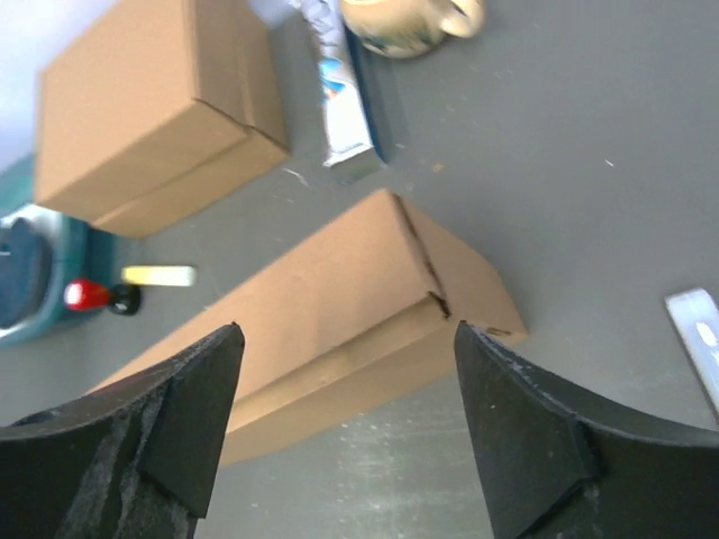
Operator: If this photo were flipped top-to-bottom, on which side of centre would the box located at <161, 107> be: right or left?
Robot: left
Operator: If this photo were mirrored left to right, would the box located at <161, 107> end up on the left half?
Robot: no
